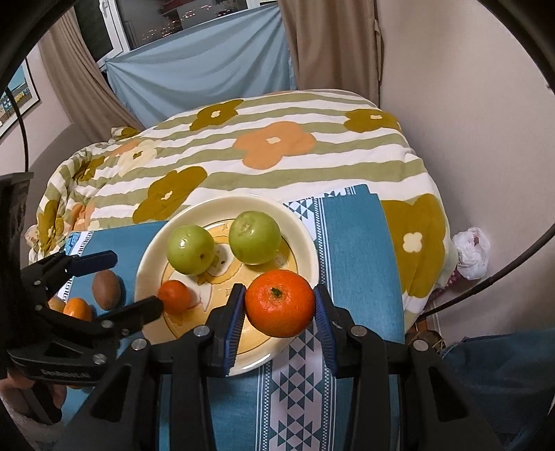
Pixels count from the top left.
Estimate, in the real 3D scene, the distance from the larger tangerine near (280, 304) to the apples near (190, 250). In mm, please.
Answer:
132 mm
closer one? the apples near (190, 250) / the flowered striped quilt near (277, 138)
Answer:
The apples
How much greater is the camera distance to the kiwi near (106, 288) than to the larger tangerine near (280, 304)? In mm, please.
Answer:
108 mm
